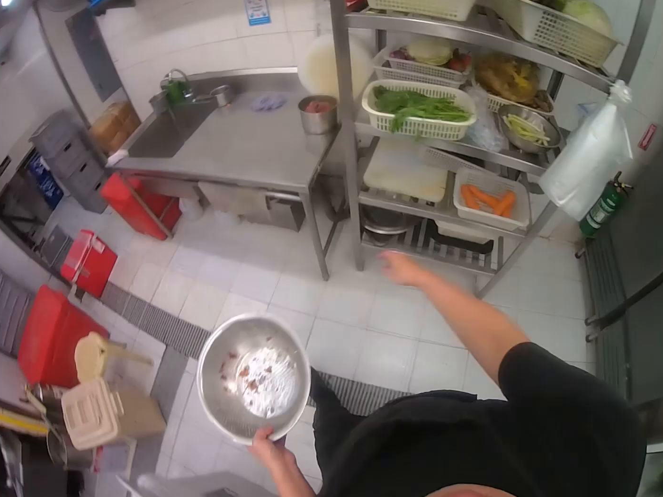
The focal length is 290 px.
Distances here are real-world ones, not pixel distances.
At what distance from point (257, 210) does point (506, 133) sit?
1072mm

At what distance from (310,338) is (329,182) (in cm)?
104.1

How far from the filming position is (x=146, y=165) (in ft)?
4.43

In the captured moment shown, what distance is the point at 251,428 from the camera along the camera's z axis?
54.5 cm

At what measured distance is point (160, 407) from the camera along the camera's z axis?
4.643ft

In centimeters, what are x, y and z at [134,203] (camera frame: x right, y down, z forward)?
(-147.7, -33.0, 179.8)

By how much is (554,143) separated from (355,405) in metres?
1.41

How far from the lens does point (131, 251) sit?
6.696ft

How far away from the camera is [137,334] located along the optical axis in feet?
5.63

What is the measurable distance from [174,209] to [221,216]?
1.313ft

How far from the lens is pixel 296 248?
75.95 inches

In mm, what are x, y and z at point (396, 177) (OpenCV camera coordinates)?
(269, -297, 1175)

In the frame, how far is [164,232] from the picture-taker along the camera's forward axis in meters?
2.09

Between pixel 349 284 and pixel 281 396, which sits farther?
pixel 349 284

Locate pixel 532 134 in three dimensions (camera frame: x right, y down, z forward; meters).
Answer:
(0.657, -0.380, 0.745)

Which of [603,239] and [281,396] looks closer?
[281,396]

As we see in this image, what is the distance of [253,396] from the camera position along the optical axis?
62.6cm

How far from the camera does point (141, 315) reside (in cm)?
181.2

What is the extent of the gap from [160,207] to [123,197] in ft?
1.04

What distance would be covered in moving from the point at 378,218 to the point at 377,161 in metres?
0.34
